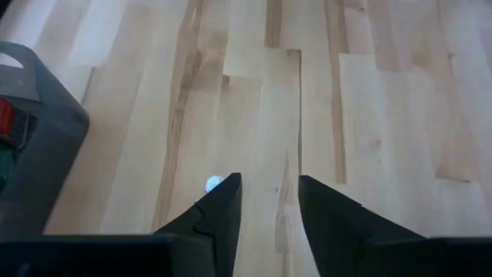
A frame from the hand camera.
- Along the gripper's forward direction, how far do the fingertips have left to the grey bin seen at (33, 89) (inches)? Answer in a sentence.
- To be level with the grey bin seen at (33, 89), the gripper must still advance 3.3 inches.
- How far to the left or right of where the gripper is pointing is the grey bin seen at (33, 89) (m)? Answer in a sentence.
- The side offset from the fingertips to the grey bin seen at (33, 89) works out to 0.167 meters left.
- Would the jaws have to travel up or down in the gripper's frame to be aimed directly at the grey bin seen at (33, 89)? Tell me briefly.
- Move the gripper up.
